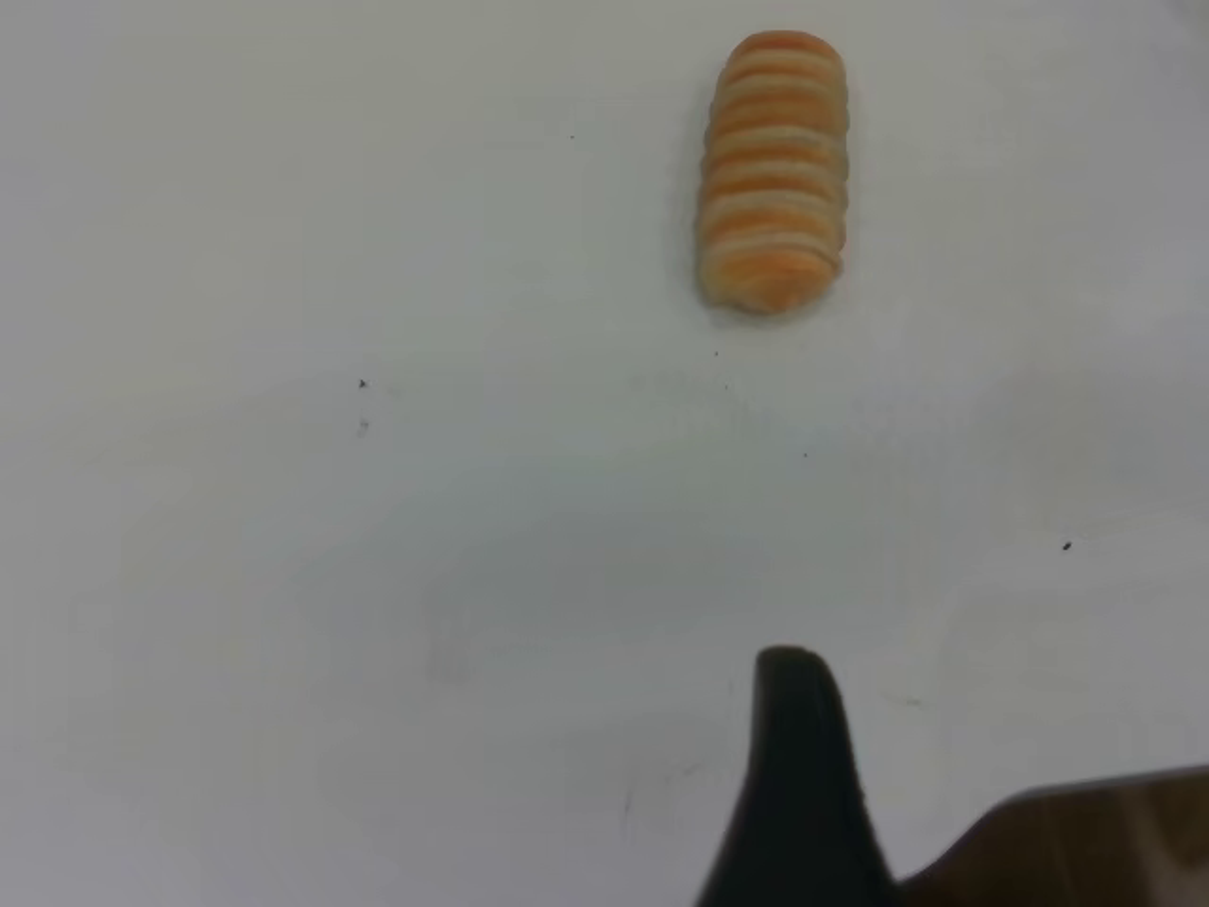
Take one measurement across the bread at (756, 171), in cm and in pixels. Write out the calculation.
Actual span ≈ 6.5 cm
Edge pixels: (701, 168), (846, 177)
Span in pixels = √((846 − 701)² + (177 − 168)²) = 145 px
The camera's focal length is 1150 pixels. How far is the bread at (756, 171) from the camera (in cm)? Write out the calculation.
Distance = focal length × actual span ÷ span in pixels = 1150 × 6.5 ÷ 145 = 51.6 cm
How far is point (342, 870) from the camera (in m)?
0.414
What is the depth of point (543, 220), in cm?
54.7
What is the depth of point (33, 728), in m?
0.440
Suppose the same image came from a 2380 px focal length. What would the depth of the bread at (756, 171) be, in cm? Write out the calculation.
Distance = focal length × actual span ÷ span in pixels = 2380 × 6.5 ÷ 145 = 106.7 cm
